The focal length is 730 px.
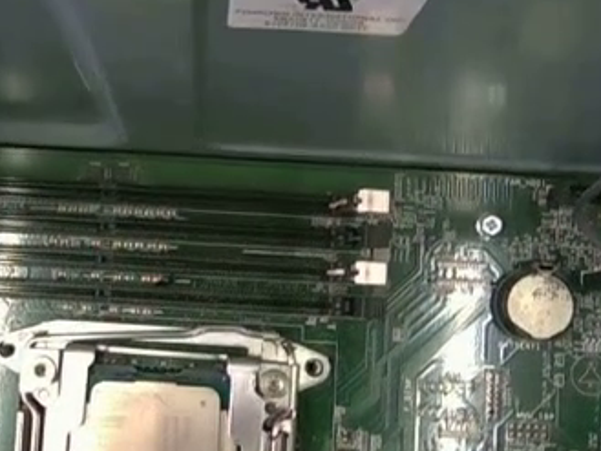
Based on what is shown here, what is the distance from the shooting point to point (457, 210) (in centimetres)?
23.4

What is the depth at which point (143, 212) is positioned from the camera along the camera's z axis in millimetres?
218

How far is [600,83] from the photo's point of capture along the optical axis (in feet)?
0.503

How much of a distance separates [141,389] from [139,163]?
0.069 meters

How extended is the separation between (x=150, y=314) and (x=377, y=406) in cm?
7.4

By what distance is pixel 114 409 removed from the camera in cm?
20.5

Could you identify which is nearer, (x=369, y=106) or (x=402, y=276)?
(x=369, y=106)

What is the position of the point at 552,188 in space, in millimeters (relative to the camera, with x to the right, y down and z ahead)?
(77, -11, 239)

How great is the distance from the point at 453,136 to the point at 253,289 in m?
0.072

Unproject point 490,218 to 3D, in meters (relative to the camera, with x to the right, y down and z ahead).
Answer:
(0.057, -0.002, 0.234)

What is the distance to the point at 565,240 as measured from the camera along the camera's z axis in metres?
0.238

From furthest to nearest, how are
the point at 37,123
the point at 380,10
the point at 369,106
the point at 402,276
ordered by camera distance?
1. the point at 402,276
2. the point at 37,123
3. the point at 369,106
4. the point at 380,10

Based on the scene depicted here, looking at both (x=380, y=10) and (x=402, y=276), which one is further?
(x=402, y=276)

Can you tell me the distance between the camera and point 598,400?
23.5 centimetres

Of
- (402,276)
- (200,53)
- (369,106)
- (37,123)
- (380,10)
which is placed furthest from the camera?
(402,276)

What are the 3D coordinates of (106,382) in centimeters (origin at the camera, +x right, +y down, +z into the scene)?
(-5.7, 4.6, 20.6)

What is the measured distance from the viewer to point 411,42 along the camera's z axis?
5.26 inches

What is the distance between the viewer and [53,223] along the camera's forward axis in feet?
0.703

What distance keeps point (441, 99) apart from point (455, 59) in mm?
28

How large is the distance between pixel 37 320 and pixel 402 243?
11.5 cm

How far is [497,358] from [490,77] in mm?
108

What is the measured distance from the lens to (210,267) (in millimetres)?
220

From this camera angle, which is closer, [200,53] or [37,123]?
[200,53]
